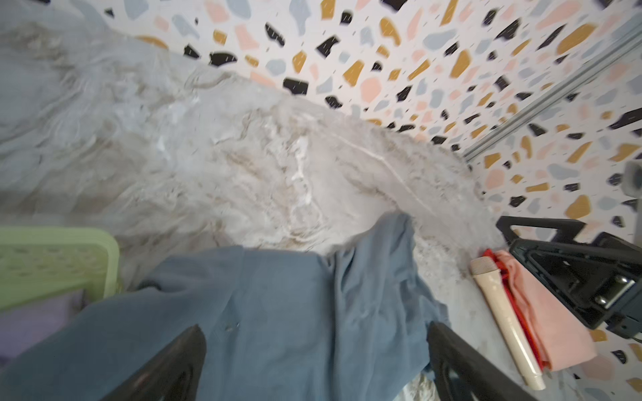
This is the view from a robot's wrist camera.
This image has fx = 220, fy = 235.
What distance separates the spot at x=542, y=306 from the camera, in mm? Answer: 473 mm
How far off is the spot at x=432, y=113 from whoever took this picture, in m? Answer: 0.628 m
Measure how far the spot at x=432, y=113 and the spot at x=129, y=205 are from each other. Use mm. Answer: 695 mm
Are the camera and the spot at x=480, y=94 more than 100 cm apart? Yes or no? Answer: No
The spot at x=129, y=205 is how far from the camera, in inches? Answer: 9.9 in
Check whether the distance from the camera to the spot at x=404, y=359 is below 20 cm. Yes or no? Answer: No
